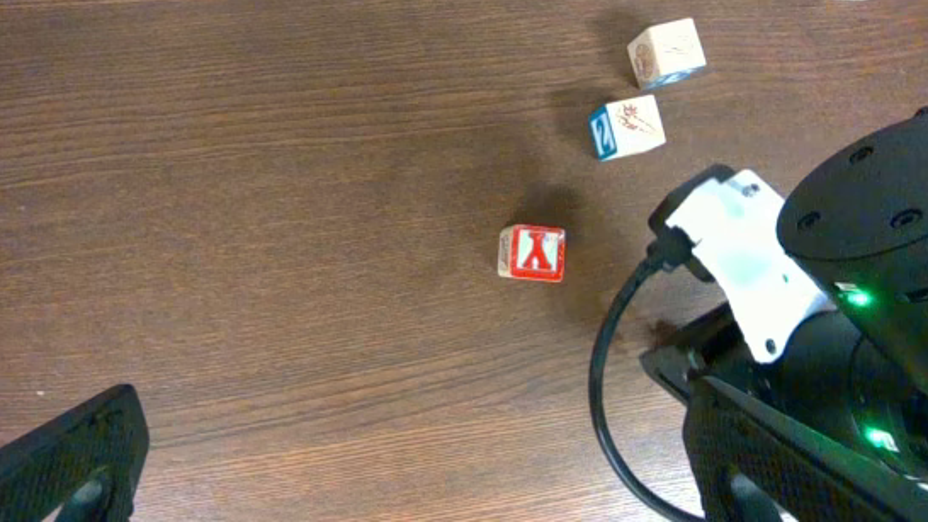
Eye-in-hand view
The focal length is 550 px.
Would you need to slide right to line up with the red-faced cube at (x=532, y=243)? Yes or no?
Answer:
Yes.
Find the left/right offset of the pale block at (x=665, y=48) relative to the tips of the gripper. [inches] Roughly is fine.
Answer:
6 in right, more or less.
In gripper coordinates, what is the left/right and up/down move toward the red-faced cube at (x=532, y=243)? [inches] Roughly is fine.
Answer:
Go 3 in right and 3 in down.
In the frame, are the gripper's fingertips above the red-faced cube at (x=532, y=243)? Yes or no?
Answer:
No.
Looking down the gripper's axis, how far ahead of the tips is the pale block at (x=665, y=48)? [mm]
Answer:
Roughly 270 mm ahead of the tips.
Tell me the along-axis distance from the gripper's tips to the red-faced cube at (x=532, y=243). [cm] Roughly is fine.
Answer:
20 cm or so.
